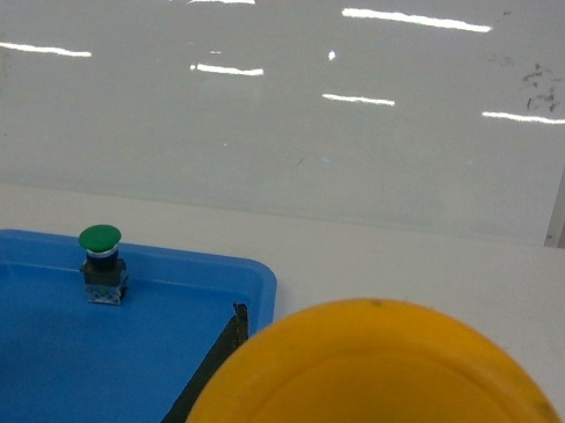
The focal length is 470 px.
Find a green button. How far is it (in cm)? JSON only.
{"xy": [99, 238], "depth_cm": 43.3}
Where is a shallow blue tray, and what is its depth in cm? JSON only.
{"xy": [69, 380], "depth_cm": 39.0}
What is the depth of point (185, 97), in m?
0.626
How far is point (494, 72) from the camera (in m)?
0.600
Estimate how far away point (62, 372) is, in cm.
39.6
